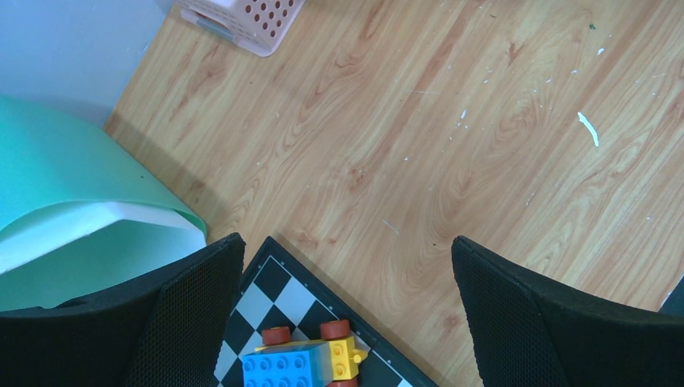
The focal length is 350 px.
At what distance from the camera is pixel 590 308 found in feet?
0.239

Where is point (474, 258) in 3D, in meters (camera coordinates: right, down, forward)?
(0.045, 0.022, 0.124)

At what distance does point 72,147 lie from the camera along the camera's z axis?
372 mm

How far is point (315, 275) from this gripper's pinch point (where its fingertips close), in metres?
0.234

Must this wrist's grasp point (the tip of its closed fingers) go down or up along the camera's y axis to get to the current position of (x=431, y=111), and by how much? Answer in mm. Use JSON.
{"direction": "up", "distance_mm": 106}

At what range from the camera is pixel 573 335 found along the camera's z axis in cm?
6.9

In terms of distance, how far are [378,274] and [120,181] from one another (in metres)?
0.281

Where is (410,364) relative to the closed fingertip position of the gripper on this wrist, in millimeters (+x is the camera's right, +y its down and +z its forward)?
(55, 128, 152)

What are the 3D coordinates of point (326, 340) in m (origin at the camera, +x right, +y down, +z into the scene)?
(-0.020, 0.129, 0.312)

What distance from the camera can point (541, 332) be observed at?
8.0 cm

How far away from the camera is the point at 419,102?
1.184 ft

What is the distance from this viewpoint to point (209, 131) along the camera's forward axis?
18.37 inches

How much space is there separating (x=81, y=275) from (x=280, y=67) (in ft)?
1.166

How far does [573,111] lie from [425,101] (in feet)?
0.436

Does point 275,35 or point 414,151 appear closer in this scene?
point 414,151

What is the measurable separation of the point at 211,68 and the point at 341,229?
1.000 feet

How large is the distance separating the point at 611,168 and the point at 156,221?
1.321 ft

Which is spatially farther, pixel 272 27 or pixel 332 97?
pixel 272 27

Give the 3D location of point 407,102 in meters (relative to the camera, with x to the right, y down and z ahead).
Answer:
(0.063, -0.099, 0.366)

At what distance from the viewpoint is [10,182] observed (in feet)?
0.946

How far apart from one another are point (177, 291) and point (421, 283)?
269mm

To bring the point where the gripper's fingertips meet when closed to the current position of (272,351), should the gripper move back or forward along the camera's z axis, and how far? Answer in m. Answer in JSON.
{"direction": "forward", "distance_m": 0.141}

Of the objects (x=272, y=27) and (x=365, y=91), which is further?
(x=272, y=27)

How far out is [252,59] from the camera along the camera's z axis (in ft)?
1.509

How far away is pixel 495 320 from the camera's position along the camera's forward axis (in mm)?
105
